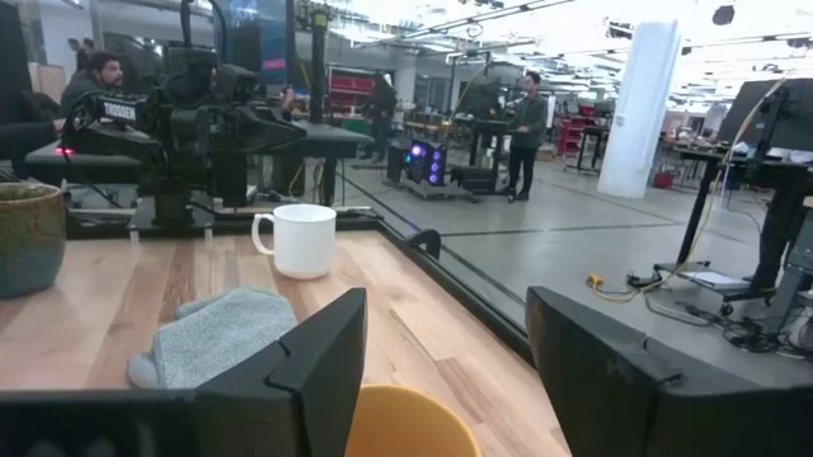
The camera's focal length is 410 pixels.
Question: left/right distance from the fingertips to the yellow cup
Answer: Left by 12 millimetres

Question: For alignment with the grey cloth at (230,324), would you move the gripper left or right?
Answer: Left

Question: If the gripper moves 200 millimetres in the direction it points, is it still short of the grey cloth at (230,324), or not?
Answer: Yep

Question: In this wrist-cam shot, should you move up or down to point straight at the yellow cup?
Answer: Down

